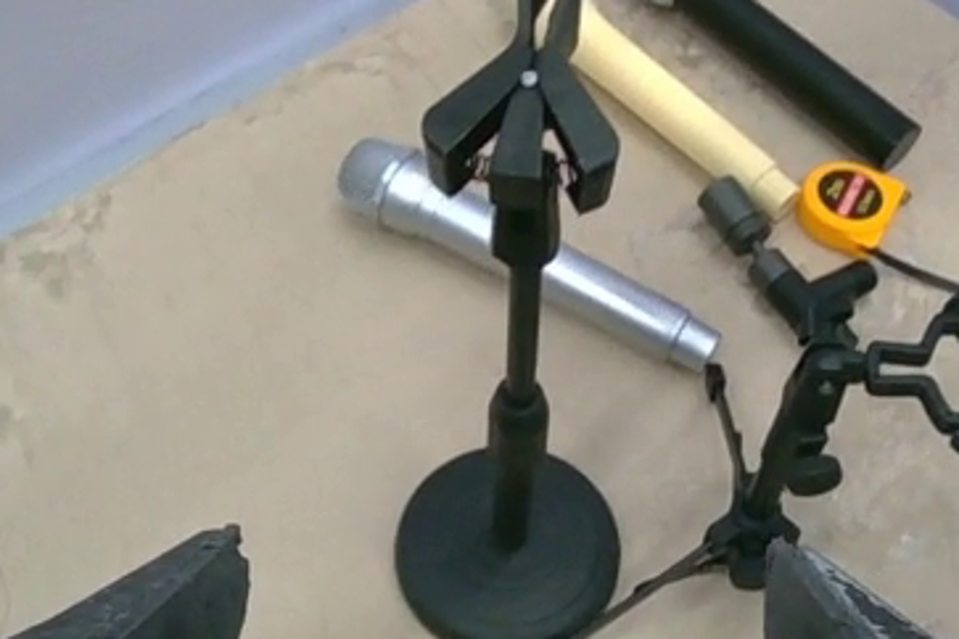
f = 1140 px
- If you numbered the pale wooden handle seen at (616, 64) and the yellow tape measure from right to left, which would get number 1: the pale wooden handle or the yellow tape measure?
1) the yellow tape measure 2) the pale wooden handle
- 1)
- If a divider were set up midway between the pale wooden handle and the yellow tape measure, which compartment would the yellow tape measure end up in, from the camera's view: left or right?
1) left 2) right
- 2)
- Once the picture is rotated 180 degrees, which would have the smaller top-origin y pixel value, the pale wooden handle or the silver microphone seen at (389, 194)?
1) the pale wooden handle 2) the silver microphone
- 2)
